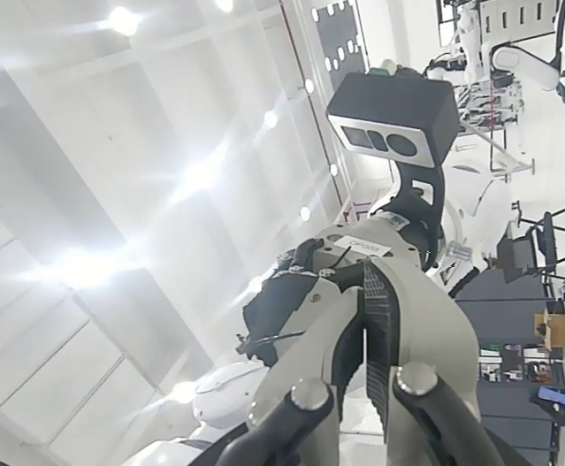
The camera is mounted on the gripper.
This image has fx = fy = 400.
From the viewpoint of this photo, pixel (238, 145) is 21ft away.
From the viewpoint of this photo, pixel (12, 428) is 13ft away.
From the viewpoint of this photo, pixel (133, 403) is 17ft away.
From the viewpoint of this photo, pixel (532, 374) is 13ft away.
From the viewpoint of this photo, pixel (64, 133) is 15ft away.
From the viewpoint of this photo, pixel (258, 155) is 21ft away.
